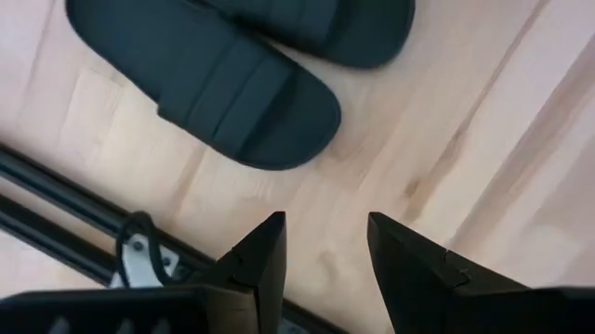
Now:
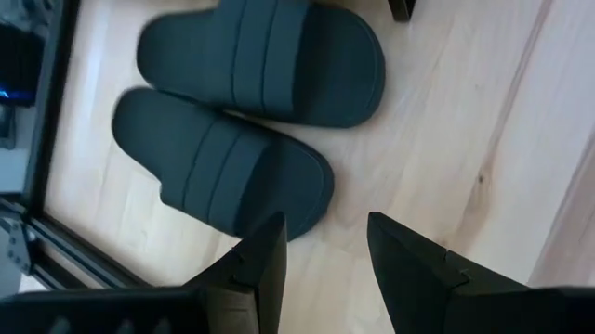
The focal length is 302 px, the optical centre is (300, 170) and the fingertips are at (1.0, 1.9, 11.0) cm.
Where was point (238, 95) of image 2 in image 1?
[275, 10]
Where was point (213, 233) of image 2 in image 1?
[197, 147]
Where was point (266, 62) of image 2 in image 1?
out of view
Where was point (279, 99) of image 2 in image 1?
[316, 25]
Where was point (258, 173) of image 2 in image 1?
[276, 102]
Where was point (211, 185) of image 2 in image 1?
[222, 106]
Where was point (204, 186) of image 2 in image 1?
[214, 106]
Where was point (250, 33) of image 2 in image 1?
out of view
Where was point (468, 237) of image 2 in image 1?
[439, 176]
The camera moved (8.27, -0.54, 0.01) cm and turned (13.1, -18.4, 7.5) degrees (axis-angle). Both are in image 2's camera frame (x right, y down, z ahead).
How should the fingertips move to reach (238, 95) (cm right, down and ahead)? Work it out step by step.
Match in image 1: (275, 10)
Lens distortion: small
With the camera's turn undone = (275, 10) rotated by (-13.1, 18.4, -7.5) degrees = (356, 87)
Disparity in x = 356 - 238 = 118 px
Pixels from centre = 356 - 300 = 56 px
Depth = (focal length * move right - pixels from centre * move ahead) / disparity = (302 * 8.27 - 56 * 0.01) / 118 = (2497.54 - 0.56) / 118 = 2496.98 / 118 = 21.2 cm
Right of the camera = (x - centre x) * depth / focal length = (238 - 300) * 21.2 / 302 = -4.4 cm
Down from the camera = (y - centre y) * depth / focal length = (95 - 170) * 21.2 / 302 = -5.3 cm
Offset = (right, down, depth) - fingertips = (-4.4, -5.3, 21.2) - (1.0, 1.9, 11.0) = (-5.4, -7.2, 10.2) cm
Between the fingers? no
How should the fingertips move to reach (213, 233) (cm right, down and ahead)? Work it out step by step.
Match in image 1: (197, 147)
Lens distortion: small
With the camera's turn undone = (197, 147) rotated by (-13.1, 18.4, -7.5) degrees = (300, 223)
Disparity in x = 300 - 213 = 87 px
Pixels from centre = 300 - 300 = 0 px
Depth = (focal length * move right - pixels from centre * move ahead) / disparity = (302 * 8.27 - 0 * 0.01) / 87 = (2497.54 - 0) / 87 = 2497.54 / 87 = 28.7 cm
Right of the camera = (x - centre x) * depth / focal length = (213 - 300) * 28.7 / 302 = -8.3 cm
Down from the camera = (y - centre y) * depth / focal length = (233 - 170) * 28.7 / 302 = 6.0 cm
Offset = (right, down, depth) - fingertips = (-8.3, 6.0, 28.7) - (1.0, 1.9, 11.0) = (-9.3, 4.1, 17.7) cm
Between the fingers? no
